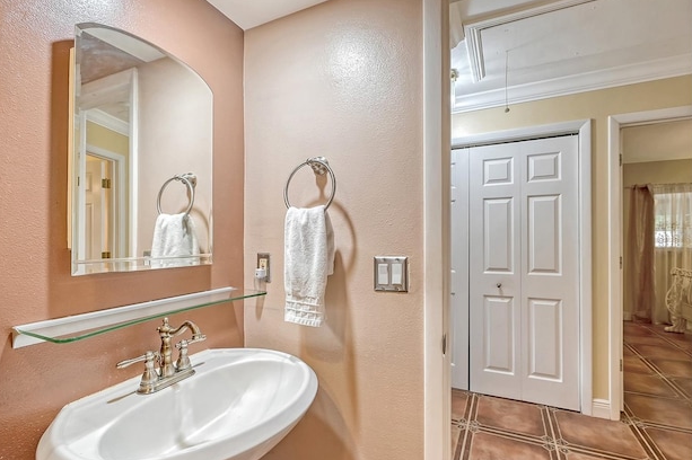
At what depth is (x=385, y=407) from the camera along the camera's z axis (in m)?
1.13

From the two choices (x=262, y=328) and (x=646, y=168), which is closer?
(x=262, y=328)

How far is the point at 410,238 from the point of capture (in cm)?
111

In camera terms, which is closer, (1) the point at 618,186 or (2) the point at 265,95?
(2) the point at 265,95

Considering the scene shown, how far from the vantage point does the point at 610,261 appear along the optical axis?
6.88 ft

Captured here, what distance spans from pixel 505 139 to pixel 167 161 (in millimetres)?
2235

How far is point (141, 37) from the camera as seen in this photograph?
1060 millimetres

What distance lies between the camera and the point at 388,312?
44.7 inches

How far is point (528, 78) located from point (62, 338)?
2.79 meters

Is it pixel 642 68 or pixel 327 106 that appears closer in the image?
pixel 327 106

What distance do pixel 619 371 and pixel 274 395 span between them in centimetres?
232

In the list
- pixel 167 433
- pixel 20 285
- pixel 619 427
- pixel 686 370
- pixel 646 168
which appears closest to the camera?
pixel 20 285

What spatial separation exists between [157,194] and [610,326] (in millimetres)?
2692

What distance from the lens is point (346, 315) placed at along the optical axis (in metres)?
1.20

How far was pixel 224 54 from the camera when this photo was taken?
1342mm

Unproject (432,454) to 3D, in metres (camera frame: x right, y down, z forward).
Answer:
(0.29, 0.74, 1.05)

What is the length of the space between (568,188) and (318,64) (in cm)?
194

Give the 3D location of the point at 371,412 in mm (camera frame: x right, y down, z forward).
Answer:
(94, 653, 1154)

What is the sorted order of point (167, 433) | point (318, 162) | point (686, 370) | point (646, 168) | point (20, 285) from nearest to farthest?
point (20, 285) < point (167, 433) < point (318, 162) < point (686, 370) < point (646, 168)

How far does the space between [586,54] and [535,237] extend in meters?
1.19

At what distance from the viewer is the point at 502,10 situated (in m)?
1.60

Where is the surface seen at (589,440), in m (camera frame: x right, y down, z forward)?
(1.47, 1.27, 1.92)

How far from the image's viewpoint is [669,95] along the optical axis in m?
2.03
